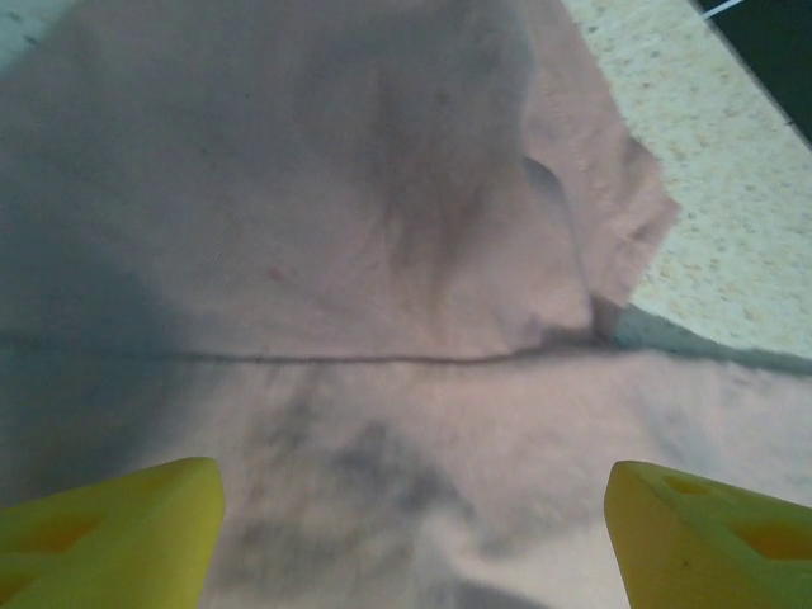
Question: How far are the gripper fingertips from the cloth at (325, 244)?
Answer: ~6.7 centimeters.

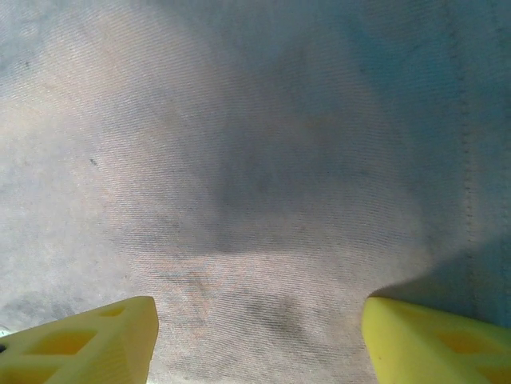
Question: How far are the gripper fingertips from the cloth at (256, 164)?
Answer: ~4.4 centimeters.

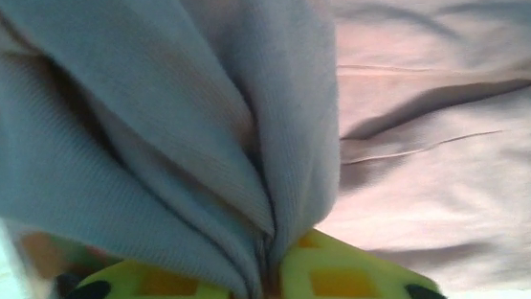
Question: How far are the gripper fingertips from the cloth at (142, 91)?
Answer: ~4.7 centimeters.

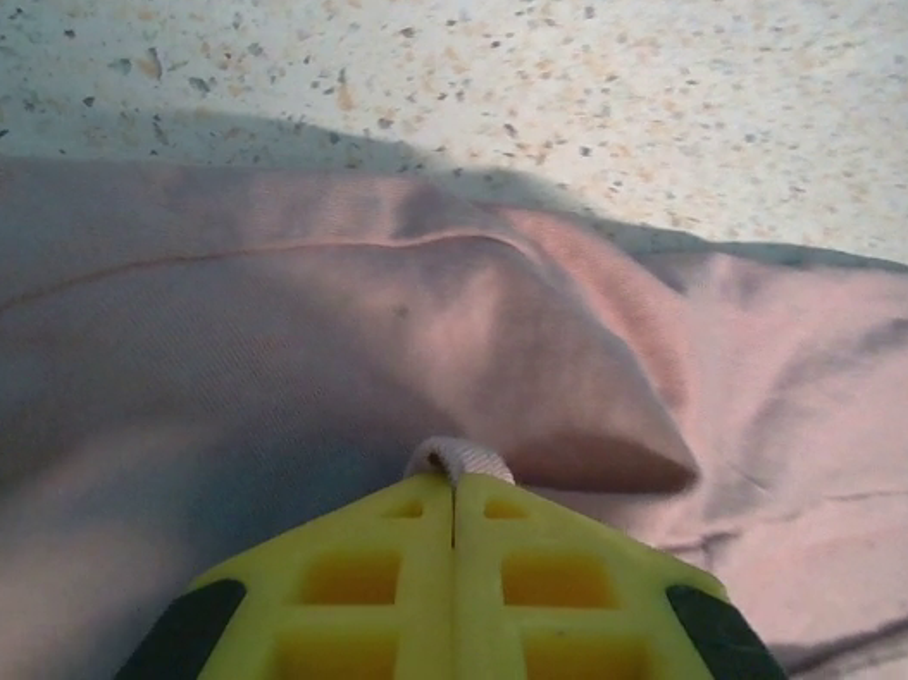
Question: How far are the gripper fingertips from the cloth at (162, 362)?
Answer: ~5.2 centimeters.

